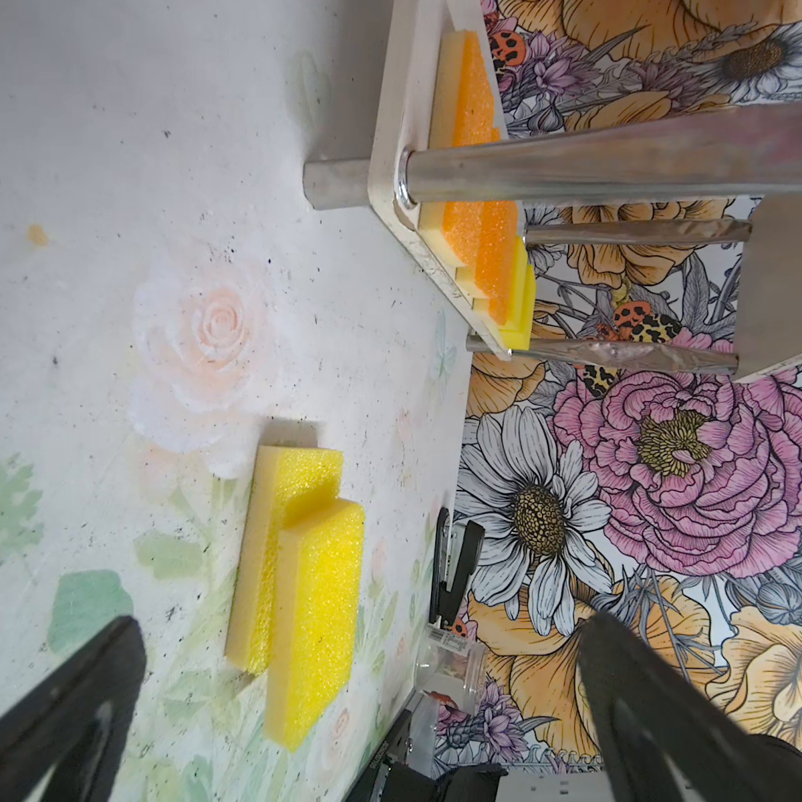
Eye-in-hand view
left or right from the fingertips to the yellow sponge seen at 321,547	left
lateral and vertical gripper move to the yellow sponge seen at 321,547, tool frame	left by 3 cm / down by 10 cm
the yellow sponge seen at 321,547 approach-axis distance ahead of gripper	12 cm
